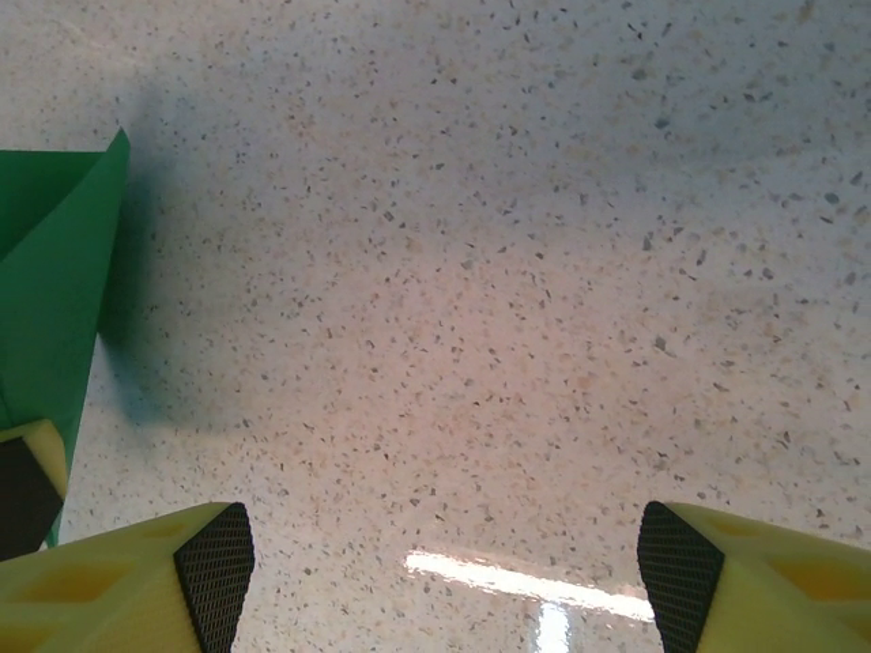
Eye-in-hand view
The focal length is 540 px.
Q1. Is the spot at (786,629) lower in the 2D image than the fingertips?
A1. Yes

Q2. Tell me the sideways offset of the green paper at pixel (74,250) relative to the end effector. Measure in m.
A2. Left 0.164 meters

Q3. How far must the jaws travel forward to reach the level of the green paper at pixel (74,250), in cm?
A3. 15.7 centimeters

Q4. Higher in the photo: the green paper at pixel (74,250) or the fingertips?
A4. The green paper at pixel (74,250)

